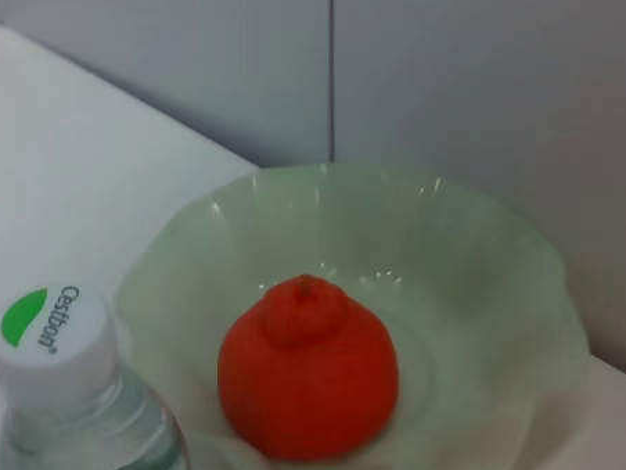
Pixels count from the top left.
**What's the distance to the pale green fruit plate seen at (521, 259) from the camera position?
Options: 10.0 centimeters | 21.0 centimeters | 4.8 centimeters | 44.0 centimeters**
44.0 centimeters

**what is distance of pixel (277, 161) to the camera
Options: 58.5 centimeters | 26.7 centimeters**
58.5 centimeters

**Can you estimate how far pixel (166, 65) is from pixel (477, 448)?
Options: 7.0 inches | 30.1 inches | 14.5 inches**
14.5 inches

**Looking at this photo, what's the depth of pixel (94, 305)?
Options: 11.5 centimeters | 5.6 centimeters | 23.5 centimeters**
23.5 centimeters

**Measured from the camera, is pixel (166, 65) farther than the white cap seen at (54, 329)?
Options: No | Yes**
Yes

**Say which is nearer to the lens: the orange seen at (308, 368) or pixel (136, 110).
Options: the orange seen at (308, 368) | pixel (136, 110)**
the orange seen at (308, 368)

